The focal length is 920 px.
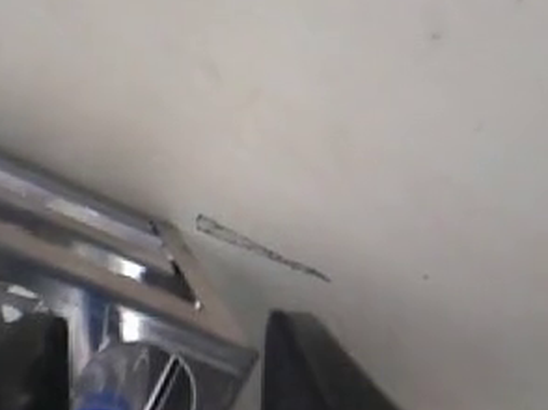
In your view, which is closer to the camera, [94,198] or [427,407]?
[94,198]

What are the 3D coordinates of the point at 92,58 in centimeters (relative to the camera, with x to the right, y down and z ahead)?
(-4.7, -3.8, 23.5)

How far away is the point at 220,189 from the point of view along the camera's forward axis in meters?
0.251

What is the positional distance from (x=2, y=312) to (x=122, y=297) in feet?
0.068

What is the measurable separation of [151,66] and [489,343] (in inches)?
5.04

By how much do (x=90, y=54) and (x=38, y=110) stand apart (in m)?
0.020

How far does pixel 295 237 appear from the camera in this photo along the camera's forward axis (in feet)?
0.851

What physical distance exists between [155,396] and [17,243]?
0.123ft

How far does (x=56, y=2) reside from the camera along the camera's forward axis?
0.753 feet

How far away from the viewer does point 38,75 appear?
23.2 cm

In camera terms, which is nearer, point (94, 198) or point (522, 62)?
point (94, 198)

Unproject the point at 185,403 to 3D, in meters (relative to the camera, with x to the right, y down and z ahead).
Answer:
(-0.016, 0.035, 0.167)

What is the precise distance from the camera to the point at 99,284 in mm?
160

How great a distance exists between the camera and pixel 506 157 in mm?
270

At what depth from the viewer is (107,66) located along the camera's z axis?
0.775 feet

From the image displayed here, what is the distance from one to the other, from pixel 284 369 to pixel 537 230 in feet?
0.613

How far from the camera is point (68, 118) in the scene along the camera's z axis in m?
0.237

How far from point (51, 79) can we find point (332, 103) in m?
0.077

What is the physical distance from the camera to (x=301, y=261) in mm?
261

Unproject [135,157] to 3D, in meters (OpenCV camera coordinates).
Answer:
(-0.037, -0.013, 0.243)
